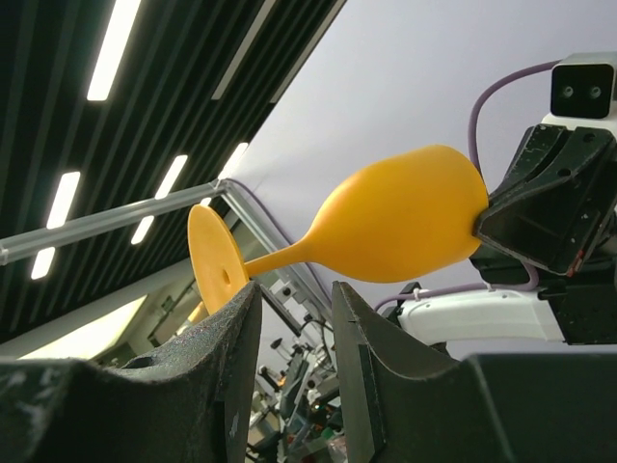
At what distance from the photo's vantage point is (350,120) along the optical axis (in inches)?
32.44

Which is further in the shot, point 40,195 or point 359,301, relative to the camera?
point 40,195

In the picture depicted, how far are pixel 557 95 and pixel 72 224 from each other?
0.80 m

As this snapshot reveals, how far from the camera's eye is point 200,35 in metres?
2.22

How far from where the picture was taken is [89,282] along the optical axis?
145.45 inches

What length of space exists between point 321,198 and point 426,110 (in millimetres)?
314

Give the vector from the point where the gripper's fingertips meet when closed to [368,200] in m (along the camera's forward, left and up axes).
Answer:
(0.061, -0.037, 0.039)

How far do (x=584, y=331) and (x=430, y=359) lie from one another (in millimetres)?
354

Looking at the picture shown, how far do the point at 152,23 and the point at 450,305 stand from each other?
214.1 centimetres

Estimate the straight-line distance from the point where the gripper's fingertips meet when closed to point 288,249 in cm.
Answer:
5.9

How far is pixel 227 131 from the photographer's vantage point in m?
3.23

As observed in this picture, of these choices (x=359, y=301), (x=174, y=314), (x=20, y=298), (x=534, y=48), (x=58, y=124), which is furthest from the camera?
(x=174, y=314)

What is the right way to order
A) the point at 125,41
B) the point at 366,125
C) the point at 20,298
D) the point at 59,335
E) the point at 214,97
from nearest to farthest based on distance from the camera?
the point at 366,125 → the point at 125,41 → the point at 214,97 → the point at 20,298 → the point at 59,335

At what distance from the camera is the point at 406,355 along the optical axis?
7.6 centimetres

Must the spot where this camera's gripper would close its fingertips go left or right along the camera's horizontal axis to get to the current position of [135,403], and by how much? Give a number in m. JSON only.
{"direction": "left", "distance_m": 0.016}

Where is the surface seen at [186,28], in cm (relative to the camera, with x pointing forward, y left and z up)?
(211.5, 68.9, 116.5)

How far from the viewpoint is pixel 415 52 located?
71.4 cm

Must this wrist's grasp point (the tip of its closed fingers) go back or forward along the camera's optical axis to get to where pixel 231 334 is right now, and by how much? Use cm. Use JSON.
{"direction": "back", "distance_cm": 5.7}

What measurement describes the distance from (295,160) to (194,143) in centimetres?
233.6

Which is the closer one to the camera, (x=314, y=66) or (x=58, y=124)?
(x=314, y=66)

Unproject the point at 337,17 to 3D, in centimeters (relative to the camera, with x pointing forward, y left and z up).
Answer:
(77.1, -6.1, 44.6)

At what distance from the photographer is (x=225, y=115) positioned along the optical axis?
3028 mm

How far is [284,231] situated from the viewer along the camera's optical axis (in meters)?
1.02

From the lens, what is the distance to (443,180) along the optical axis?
22.0 cm

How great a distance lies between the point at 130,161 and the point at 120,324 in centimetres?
261.0

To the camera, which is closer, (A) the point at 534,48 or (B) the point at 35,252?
(A) the point at 534,48

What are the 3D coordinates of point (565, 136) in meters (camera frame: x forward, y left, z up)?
(0.267, -0.184, 0.070)
